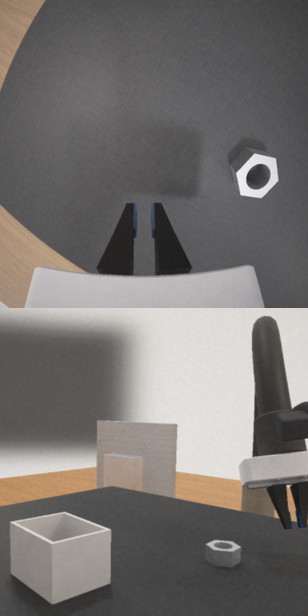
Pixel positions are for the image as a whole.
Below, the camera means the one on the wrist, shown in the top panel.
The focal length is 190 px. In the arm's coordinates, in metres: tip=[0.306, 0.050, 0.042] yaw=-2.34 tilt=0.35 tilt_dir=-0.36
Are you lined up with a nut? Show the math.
Nut: at (261, 180)
Going straight down, the gripper lands at: (150, 184)
Gap right in the image ≈ 0.106 m
Gap up in the image ≈ 0.012 m
Image right, in the arm's axes = (cos(yaw), sin(yaw)) = (cos(-2.34), sin(-2.34)) = (-0.696, -0.718)
Image up, in the arm's axes = (-sin(yaw), cos(yaw)) = (0.718, -0.696)
Move = gap right * image right + gap up * image up = 0.106 * (-0.696, -0.718) + 0.012 * (0.718, -0.696) = (-0.065, -0.084) m
Target = tip + move = (0.306, 0.050) + (-0.065, -0.084) = (0.241, -0.034) m
Length of the move = sqrt((-0.065)^2 + (-0.084)^2) = 0.106 m
Lined up (within 0.02 m)? 0.106 >= 0.02, so no
